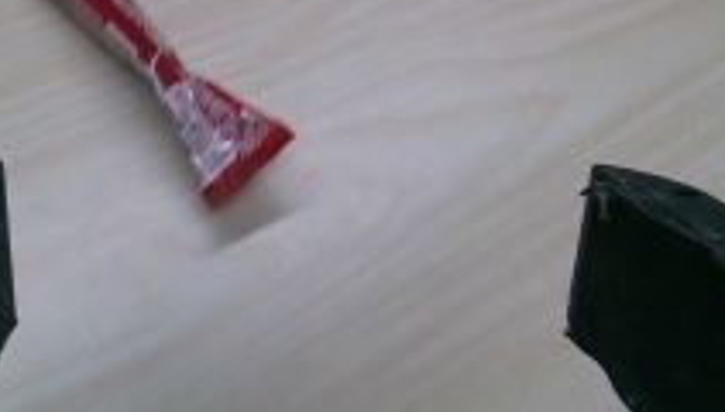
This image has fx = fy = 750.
### whether the spot at pixel (304, 70) is farther from the viewer than the spot at pixel (475, 372)
(Y/N)
Y.

### Give the depth of the sachet at (128, 42) relative to the camera. (in millimeters) Use a full sentence.
The sachet at (128, 42) appears at a camera distance of 201 mm.

### Farther one, the spot at pixel (317, 87) or the spot at pixel (245, 358)? Use a full sentence.
Between the spot at pixel (245, 358) and the spot at pixel (317, 87), the one that lies farther from the camera is the spot at pixel (317, 87).

